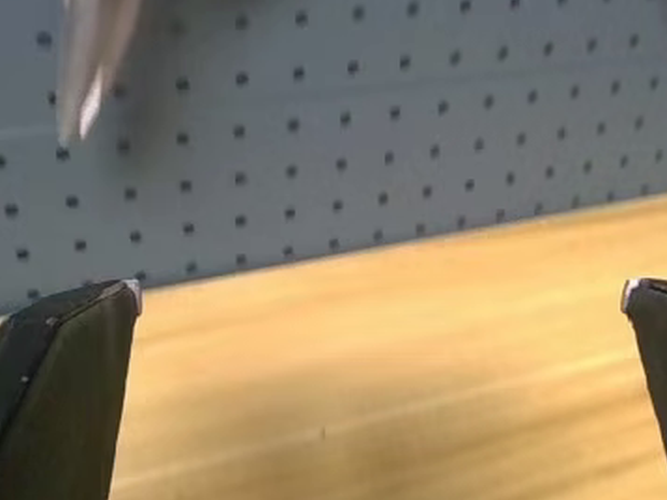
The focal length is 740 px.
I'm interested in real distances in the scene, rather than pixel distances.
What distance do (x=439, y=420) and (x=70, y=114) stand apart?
0.186m

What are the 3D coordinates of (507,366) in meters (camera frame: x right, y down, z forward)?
(0.077, 0.052, 0.328)

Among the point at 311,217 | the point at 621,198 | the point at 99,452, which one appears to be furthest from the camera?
the point at 621,198

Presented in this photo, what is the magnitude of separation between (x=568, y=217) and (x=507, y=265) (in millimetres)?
62

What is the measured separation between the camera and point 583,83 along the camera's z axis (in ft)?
1.176

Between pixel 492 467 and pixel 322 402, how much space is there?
0.073m

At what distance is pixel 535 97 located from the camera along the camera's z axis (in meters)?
0.354

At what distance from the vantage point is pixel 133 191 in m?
0.314

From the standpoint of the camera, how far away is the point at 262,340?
331 millimetres

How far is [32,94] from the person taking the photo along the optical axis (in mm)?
270

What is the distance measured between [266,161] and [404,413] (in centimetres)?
12.5

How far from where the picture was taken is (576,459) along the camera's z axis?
29.4 cm

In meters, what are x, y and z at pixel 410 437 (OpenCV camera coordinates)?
(0.031, 0.076, 0.297)

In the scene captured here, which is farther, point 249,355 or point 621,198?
point 621,198

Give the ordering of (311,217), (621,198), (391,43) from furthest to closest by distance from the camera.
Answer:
(621,198) > (311,217) > (391,43)

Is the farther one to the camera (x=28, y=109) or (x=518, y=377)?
(x=518, y=377)

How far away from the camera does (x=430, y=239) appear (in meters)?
0.393

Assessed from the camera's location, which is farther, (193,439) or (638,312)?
(193,439)

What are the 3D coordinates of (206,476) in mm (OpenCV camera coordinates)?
(-48, 86, 277)

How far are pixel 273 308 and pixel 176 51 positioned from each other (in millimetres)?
129

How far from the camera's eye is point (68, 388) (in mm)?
78

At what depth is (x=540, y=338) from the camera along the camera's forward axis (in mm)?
343

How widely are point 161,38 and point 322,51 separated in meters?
0.066
